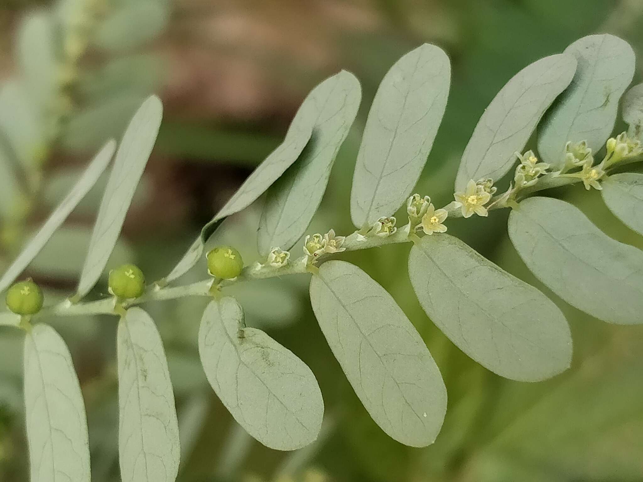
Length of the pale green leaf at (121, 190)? About 0.5 inches.
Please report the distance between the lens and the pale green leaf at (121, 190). About 2.1 inches.
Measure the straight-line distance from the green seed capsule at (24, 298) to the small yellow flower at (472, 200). About 1.1 inches.
